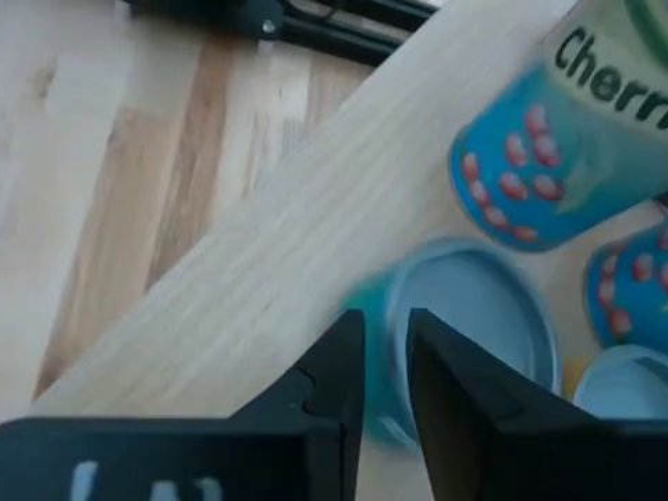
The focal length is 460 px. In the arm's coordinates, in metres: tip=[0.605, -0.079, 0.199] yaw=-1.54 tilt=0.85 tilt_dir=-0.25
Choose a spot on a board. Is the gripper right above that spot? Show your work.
Board: pixel (298, 251)
Going straight down, the gripper lands at: (379, 338)
Gap right in the picture ≈ -0.017 m
Gap up in the picture ≈ 0.034 m
Picture right, in the arm's axes = (cos(yaw), sin(yaw)) = (cos(-1.54), sin(-1.54)) = (0.031, -1.000)
Picture up, in the arm's axes = (-sin(yaw), cos(yaw)) = (1.000, 0.031)
Move = gap right × picture right + gap up × picture up = -0.017 × (0.031, -1.000) + 0.034 × (1.000, 0.031) = (0.033, 0.018) m
New position = tip + move = (0.605, -0.079) + (0.033, 0.018) = (0.638, -0.061) m
Distance to move = √(0.033² + 0.018²) = 0.038 m
Lined up (within 0.02 m)? 0.038 ≥ 0.02, so no
